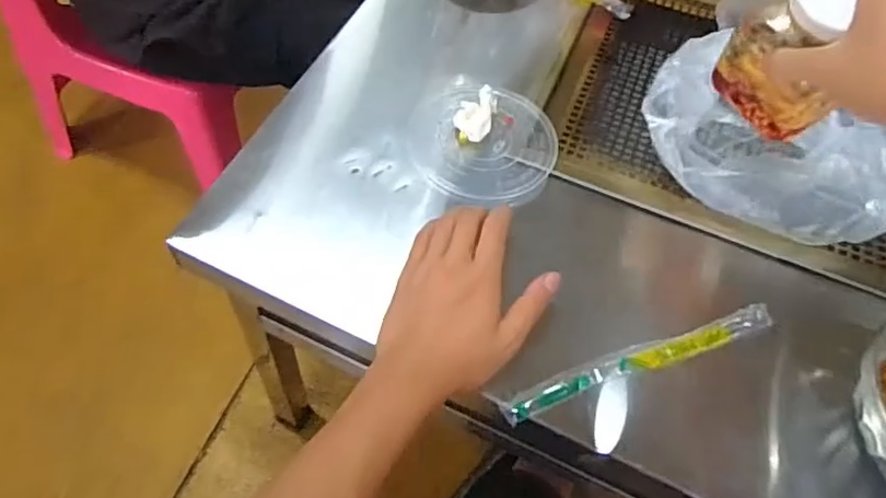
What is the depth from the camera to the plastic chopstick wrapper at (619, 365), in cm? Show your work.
Opposite edges: (501, 413), (767, 312)
Physical size across the view ≈ 22.4 cm
Size in pixels = √((767 − 501)² + (413 − 312)²) = 285 px
Focal length ≈ 620 px
Depth = focal length × physical size ÷ size in pixels = 620 × 22.4 ÷ 285 = 48.7 cm
